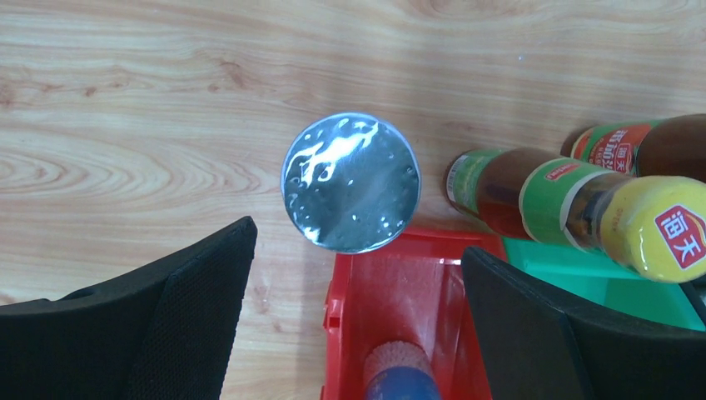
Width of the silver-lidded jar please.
Maybe 55 mm.
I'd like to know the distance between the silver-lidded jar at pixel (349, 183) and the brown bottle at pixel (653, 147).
I'd say 182 mm.
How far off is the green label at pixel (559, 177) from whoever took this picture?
Close to 149 mm.
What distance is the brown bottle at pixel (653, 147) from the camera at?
Approximately 201 mm.
